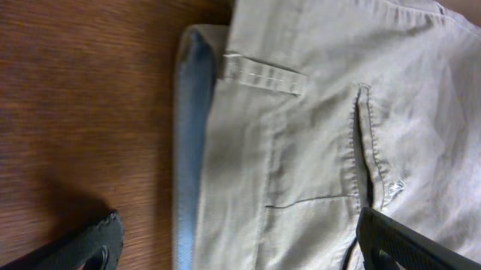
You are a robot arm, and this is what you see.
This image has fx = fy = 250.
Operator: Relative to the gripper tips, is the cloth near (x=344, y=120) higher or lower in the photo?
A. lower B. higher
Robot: B.
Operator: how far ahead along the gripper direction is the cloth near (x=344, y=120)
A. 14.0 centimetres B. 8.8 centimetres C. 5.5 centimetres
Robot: B.
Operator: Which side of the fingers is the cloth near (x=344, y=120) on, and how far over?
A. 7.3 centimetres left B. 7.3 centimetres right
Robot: B.
